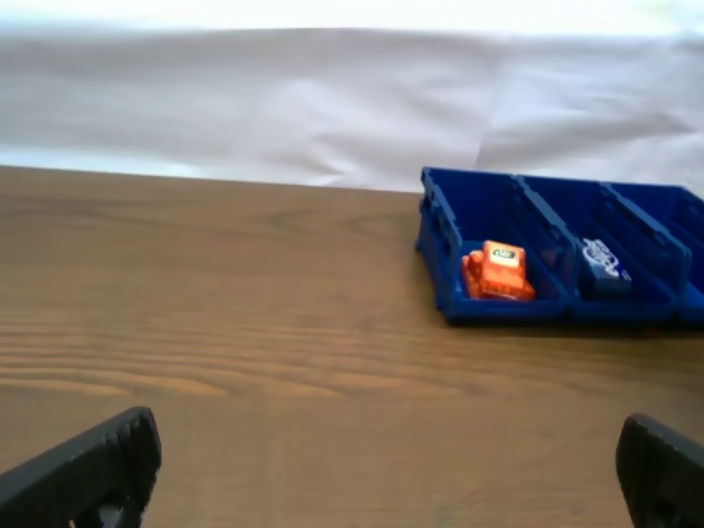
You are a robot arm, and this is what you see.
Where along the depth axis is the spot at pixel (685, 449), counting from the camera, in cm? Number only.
7.3
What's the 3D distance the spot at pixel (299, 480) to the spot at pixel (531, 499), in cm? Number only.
13.4
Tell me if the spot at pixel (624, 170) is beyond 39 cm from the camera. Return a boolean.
True
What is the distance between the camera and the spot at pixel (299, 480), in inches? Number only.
10.6
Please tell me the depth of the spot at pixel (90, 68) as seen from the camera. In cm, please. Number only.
53.1
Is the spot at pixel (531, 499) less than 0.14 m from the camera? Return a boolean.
False
